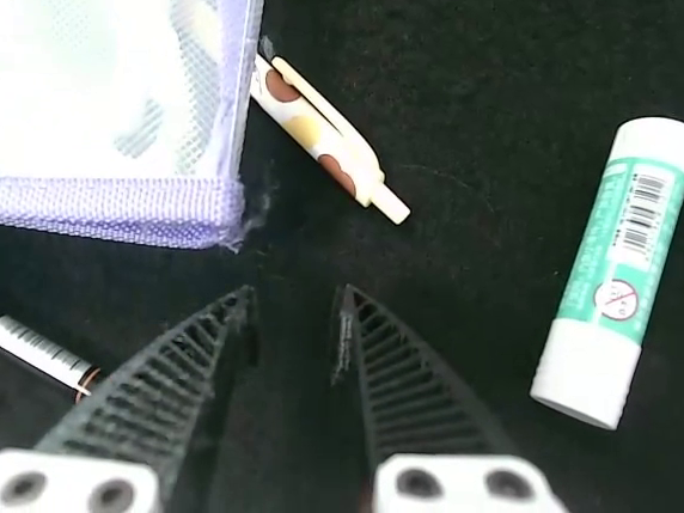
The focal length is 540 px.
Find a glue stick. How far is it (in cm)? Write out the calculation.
Pixel: (606, 275)
Edge pixels: (571, 415), (669, 119)
Size in the image = √((669 - 571)² + (415 - 119)²) = 312 px
Physical size ≈ 8.5 cm
Depth = focal length · physical size / size in the image = 540 · 8.5 / 312 = 14.7 cm
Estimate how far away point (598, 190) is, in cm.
16.1
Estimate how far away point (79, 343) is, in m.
0.15
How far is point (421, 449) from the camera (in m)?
0.08
